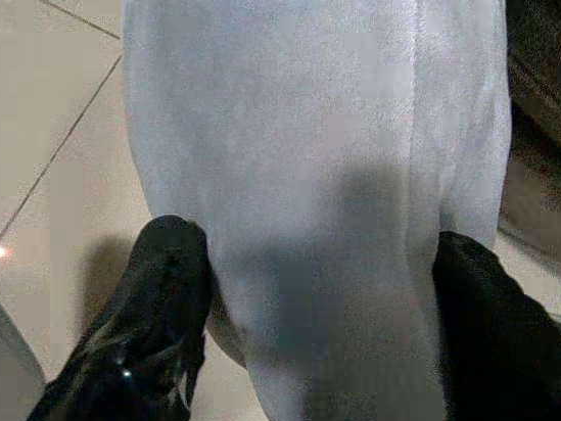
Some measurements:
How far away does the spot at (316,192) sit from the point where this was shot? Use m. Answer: 0.069
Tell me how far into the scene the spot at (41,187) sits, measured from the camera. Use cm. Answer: 48.6
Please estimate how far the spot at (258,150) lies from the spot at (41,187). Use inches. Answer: 19.6
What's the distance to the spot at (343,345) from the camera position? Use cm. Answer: 6.6
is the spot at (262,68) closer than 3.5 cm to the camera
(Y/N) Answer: N
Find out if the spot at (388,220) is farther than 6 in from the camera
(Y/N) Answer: N
